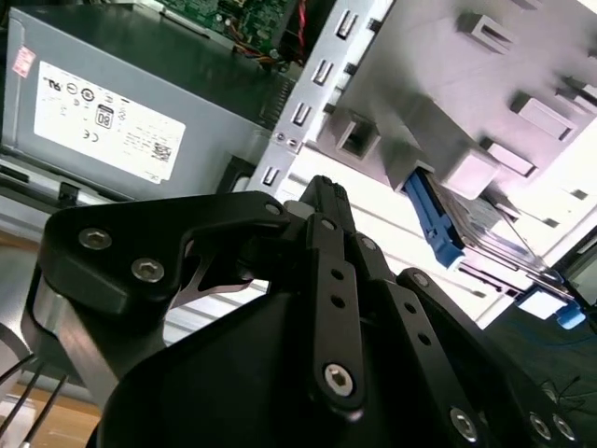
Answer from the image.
[request] I want to know how far the spot at column 214, row 71 is from the camera. A rough figure will do. Tell me briefly.
[reply] Maybe 242 millimeters.
[request] Estimate how far from the lens the spot at column 270, row 392 is. A rough figure will do. Tell me briefly.
[reply] Around 65 millimeters.
[request] which of the spot at column 111, row 20 and the spot at column 375, row 203 does the camera see from farther away
Answer in a sentence.
[reply] The spot at column 375, row 203 is the more distant one.
[request] Which is nearer to the camera, would you say: the spot at column 56, row 257 or the spot at column 433, row 151? Tell me briefly.
[reply] the spot at column 56, row 257
[request] Find the real distance, not the image one, between the spot at column 433, row 151 and the spot at column 375, row 203. A rough figure will do. Tell me briefly.
[reply] About 142 millimeters apart.
[request] What's the camera depth reading for the spot at column 230, row 210? A rough figure will do. Tell me briefly.
[reply] Approximately 106 millimeters.
